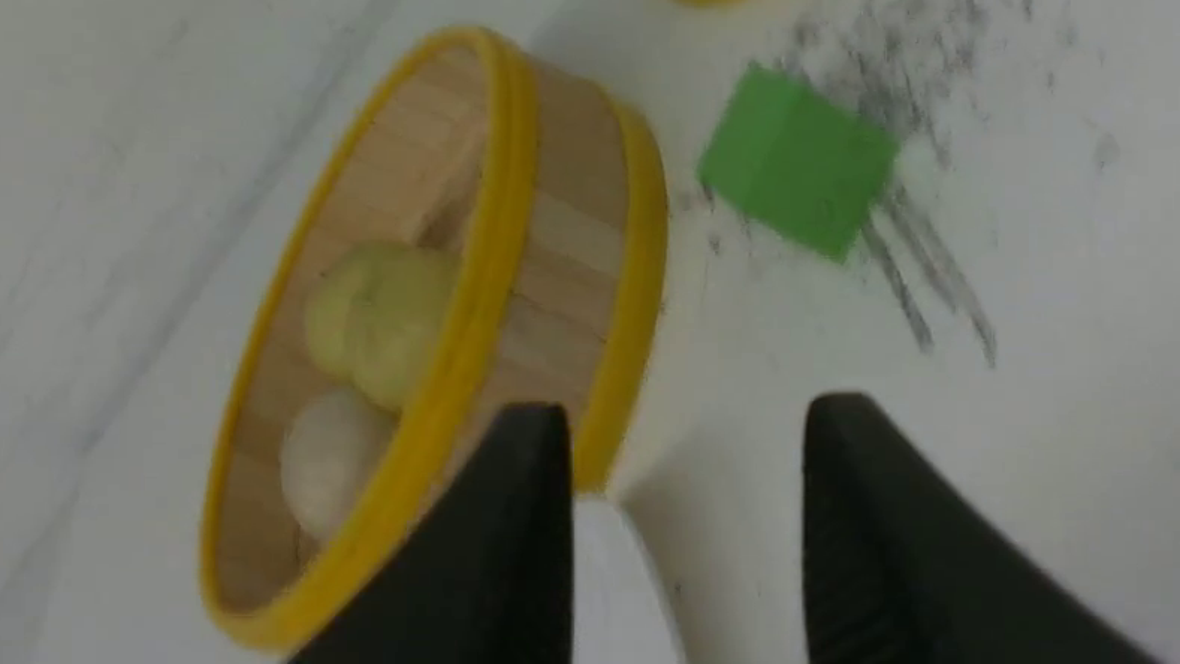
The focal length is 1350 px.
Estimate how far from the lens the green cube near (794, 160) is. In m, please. Depth: 0.357 m.
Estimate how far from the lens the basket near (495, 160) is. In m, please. Depth: 0.428 m.
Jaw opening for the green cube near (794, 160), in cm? That'd be about 4.7 cm.
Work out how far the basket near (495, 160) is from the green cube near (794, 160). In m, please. Looks like 0.111 m.
